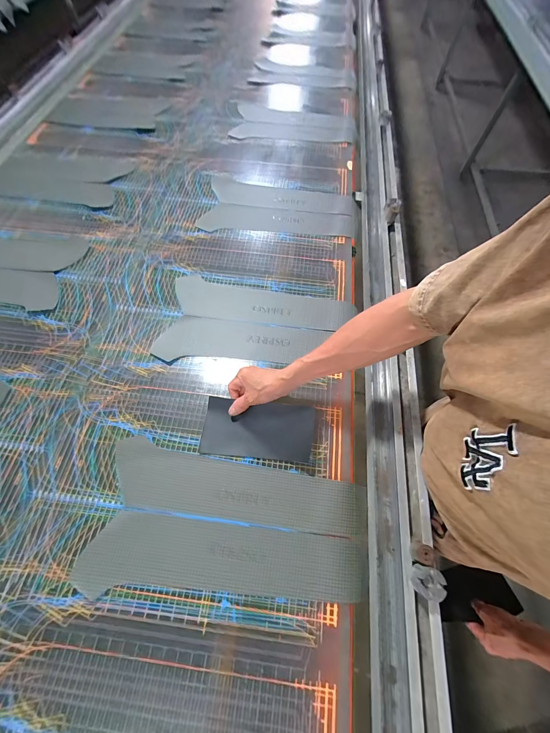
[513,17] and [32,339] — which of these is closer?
[32,339]

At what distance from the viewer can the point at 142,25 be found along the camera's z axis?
1368 millimetres

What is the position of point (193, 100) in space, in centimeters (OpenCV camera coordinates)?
(-30.9, -100.4, 105.5)

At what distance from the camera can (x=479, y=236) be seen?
63.43 inches

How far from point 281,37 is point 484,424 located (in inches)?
75.53

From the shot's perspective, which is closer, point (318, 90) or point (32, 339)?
point (32, 339)

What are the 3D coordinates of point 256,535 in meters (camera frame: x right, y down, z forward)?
(-0.029, 0.271, 0.414)

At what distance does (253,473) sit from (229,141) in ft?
3.37

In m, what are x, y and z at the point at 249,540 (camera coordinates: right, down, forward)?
(-0.041, 0.277, 0.411)

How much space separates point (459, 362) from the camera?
28.8 cm

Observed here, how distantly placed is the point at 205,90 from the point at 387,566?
63.08 inches

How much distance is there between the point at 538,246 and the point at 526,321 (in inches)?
2.12

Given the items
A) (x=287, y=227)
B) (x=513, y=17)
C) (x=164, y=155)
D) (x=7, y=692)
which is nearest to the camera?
(x=7, y=692)

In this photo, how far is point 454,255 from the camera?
4.818 ft

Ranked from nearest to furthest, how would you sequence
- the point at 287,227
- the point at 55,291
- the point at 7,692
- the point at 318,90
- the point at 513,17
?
the point at 7,692, the point at 55,291, the point at 287,227, the point at 318,90, the point at 513,17

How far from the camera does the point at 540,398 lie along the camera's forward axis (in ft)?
0.63

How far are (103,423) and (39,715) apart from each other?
372 millimetres

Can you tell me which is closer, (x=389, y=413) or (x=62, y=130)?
(x=389, y=413)

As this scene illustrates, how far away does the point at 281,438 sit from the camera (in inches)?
18.81

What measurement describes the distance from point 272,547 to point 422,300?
41.4 centimetres

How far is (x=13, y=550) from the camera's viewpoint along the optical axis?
0.40 meters

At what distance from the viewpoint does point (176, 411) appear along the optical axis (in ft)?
1.65

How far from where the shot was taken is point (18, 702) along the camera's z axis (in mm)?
324
